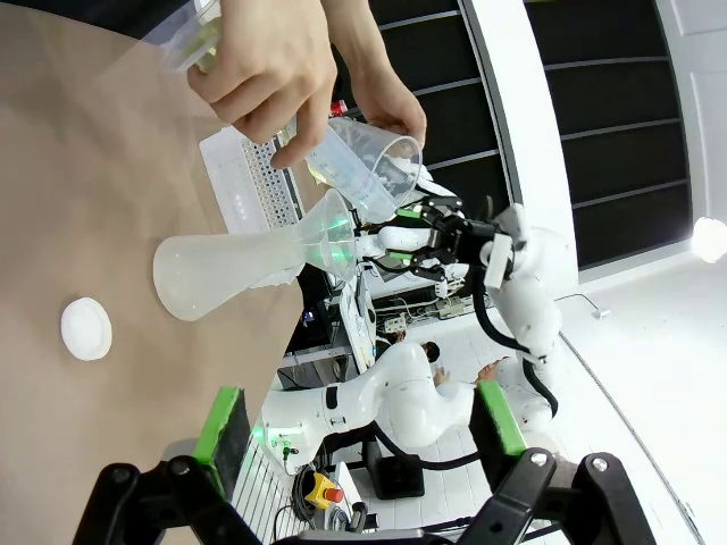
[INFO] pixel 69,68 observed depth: 31.1 centimetres
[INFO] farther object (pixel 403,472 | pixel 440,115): pixel 440,115
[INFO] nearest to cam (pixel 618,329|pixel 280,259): pixel 280,259
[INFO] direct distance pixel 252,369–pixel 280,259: 27.1 centimetres
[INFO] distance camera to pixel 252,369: 62.8 centimetres
